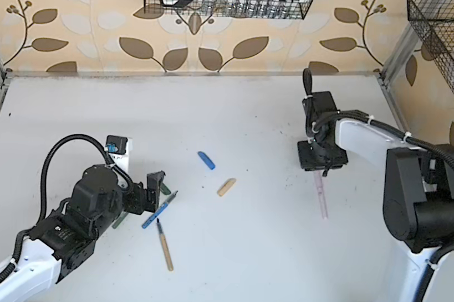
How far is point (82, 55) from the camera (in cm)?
120.5
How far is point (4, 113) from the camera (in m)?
1.144
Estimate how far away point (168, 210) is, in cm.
95.4
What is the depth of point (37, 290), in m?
0.547
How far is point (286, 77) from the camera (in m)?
1.226
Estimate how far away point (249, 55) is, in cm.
120.8
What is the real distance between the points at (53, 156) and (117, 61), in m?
0.551
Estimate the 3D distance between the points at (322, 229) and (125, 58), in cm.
70.6
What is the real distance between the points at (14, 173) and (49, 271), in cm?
51.9
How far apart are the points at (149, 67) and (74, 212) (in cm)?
69.0
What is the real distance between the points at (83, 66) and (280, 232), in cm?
72.9
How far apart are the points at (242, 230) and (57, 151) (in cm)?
45.6
